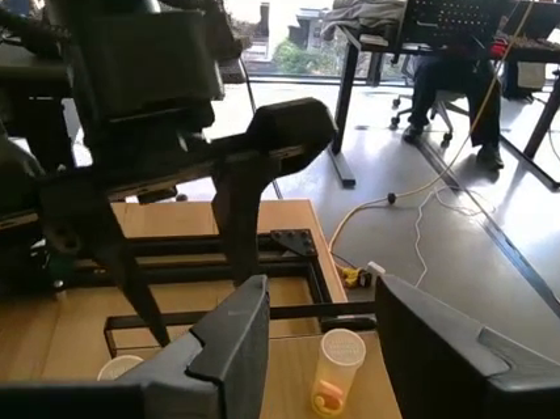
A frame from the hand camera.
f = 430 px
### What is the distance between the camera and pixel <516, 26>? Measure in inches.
81.7 in

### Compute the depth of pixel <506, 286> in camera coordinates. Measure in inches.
71.4 in

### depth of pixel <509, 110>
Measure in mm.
3302 mm

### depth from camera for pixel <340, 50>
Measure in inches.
135.2 in

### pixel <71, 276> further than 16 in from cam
yes

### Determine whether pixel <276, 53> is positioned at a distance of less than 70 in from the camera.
no

